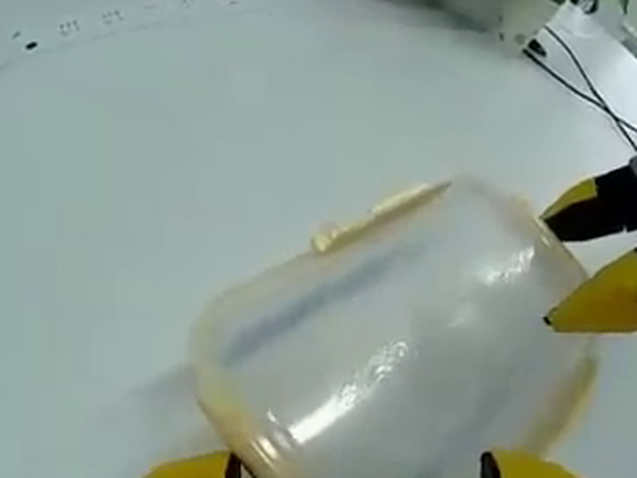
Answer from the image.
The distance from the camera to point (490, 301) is 0.172 m.
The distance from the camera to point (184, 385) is 0.175 m.
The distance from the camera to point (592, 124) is 0.499 m.
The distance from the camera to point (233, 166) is 0.257 m.
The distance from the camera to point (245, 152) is 0.266 m.
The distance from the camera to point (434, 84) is 0.394 m.
